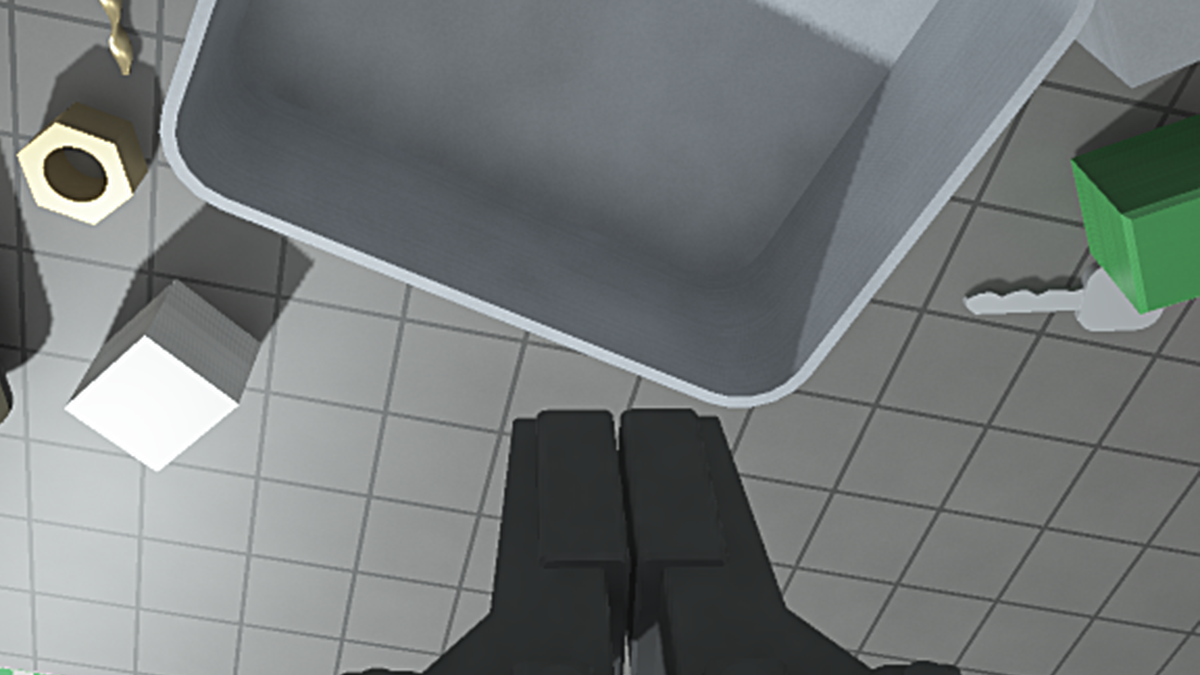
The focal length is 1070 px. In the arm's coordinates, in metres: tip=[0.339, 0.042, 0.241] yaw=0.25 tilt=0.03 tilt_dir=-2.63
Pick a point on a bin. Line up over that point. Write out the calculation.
Bin: pixel (613, 34)
Going straight down, the gripper lands at: (582, 8)
Offset right in the picture: about 0.008 m
Offset up in the picture: about -0.006 m
Picture right, in the arm's axes = (cos(yaw), sin(yaw)) = (cos(0.25), sin(0.25)) = (0.969, 0.247)
Picture up, in the arm's axes = (-sin(yaw), cos(yaw)) = (-0.247, 0.969)
Move = offset right * picture right + offset up * picture up = 0.008 * (0.969, 0.247) + (-0.006) * (-0.247, 0.969) = (0.009, -0.004) m
Goal = tip + move = (0.339, 0.042) + (0.009, -0.004) = (0.348, 0.038) m
Distance to move = sqrt(0.009^2 + (-0.004)^2) = 0.010 m
Lined up before moving (within 0.02 m)? 0.010 < 0.02, so yes
